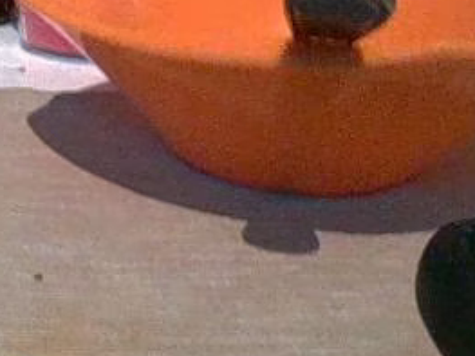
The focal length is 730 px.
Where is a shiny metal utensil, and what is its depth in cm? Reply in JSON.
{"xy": [331, 4], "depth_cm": 14.0}
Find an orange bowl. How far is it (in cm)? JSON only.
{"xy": [270, 111], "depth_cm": 18.3}
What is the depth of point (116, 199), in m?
0.23
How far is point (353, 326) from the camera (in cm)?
16.9
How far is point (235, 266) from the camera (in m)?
0.19
